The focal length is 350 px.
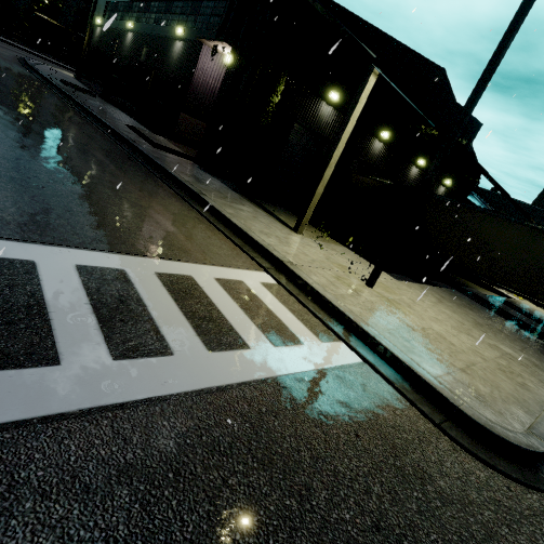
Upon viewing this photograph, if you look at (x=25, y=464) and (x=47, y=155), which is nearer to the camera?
(x=25, y=464)

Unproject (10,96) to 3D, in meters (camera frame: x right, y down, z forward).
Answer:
(-9.59, -6.45, 13.11)

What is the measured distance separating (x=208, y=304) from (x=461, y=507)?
3799 mm

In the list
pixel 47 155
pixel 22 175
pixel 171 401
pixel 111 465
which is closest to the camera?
pixel 111 465

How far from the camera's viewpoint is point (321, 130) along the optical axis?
17.2 meters

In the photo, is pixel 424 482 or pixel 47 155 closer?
pixel 424 482

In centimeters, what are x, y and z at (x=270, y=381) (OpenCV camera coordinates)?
(0, 127, 406)

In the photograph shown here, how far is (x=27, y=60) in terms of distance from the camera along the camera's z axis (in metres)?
29.2

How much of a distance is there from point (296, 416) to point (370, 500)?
99 cm

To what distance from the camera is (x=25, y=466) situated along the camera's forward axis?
2260 mm

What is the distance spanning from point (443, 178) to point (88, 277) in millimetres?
27866

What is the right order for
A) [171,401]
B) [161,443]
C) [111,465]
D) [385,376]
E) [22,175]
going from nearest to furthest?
[111,465], [161,443], [171,401], [385,376], [22,175]

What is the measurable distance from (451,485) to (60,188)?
778 cm

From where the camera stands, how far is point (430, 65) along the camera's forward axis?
1919 centimetres

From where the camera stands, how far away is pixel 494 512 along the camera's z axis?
11.8 ft

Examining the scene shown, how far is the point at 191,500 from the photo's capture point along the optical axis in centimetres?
247

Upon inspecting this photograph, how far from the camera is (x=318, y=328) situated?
19.5 ft

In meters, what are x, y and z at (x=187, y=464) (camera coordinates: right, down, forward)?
(-0.64, 1.47, 2.70)

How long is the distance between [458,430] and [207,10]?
2064 cm

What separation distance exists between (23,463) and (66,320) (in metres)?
1.59

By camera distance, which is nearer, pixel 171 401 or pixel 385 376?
pixel 171 401

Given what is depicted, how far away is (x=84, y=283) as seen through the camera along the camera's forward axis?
4305 millimetres

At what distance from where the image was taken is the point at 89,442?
2.55 metres
